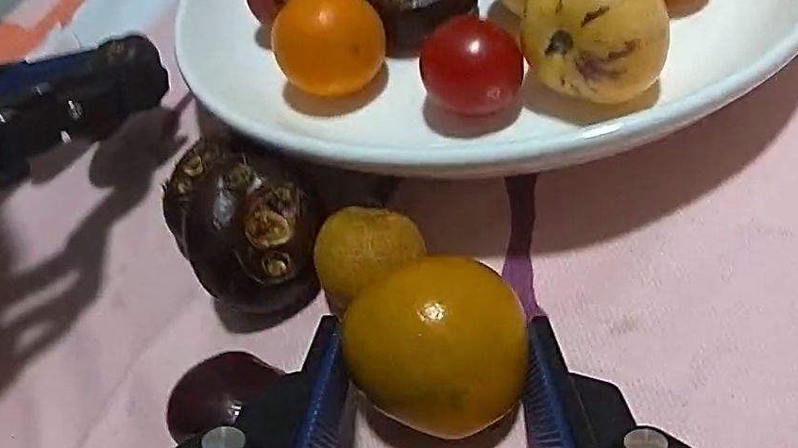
camera proximity the tomato near (472, 60) vs the yellow fruit near (435, 337):
the yellow fruit
width across the yellow fruit near (435, 337):
36 millimetres
the tomato near (472, 60) grasp width:
30 millimetres
